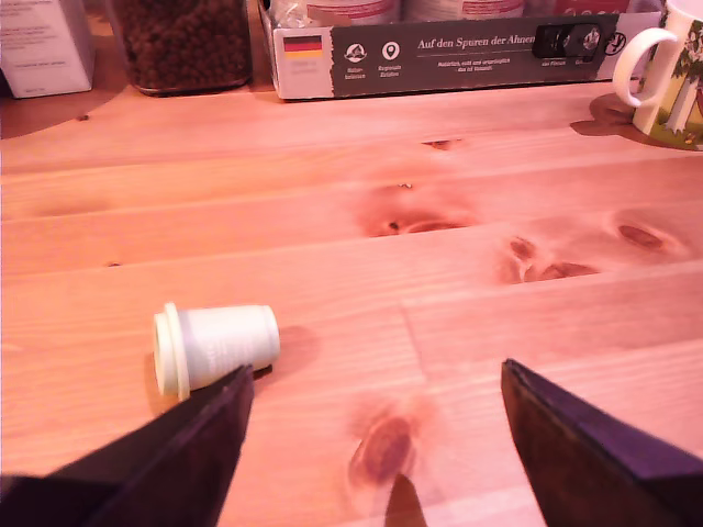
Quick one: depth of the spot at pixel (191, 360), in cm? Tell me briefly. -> I'd estimate 17.6 centimetres.
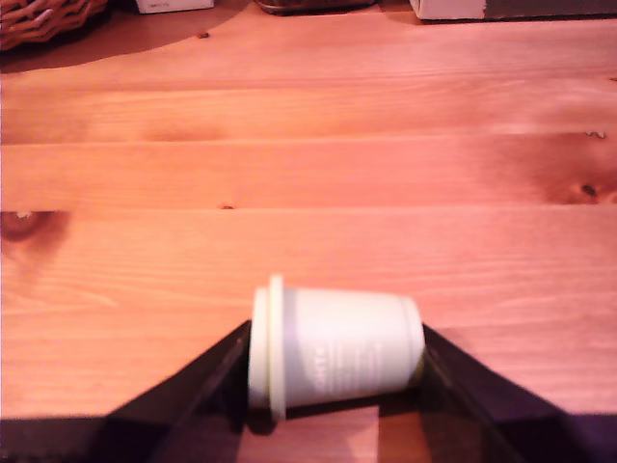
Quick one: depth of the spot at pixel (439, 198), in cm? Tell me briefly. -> I'd estimate 17.9 centimetres.
